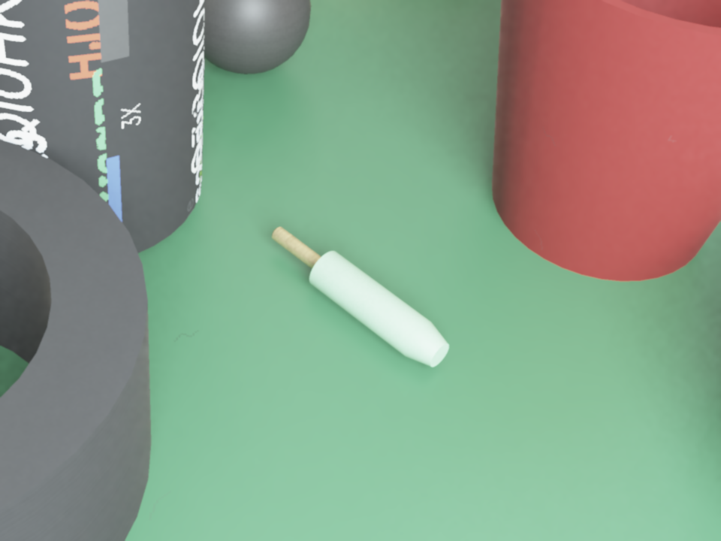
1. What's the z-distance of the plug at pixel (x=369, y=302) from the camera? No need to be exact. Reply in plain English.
The plug at pixel (x=369, y=302) has a depth from the camera of 29 centimeters.
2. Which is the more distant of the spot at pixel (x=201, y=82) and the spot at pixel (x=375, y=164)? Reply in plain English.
Of the spot at pixel (x=201, y=82) and the spot at pixel (x=375, y=164), the one sitting further away is the spot at pixel (x=375, y=164).
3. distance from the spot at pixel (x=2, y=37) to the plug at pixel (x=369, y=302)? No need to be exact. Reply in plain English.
The 3D distance between the spot at pixel (x=2, y=37) and the plug at pixel (x=369, y=302) comes to 11 centimeters.
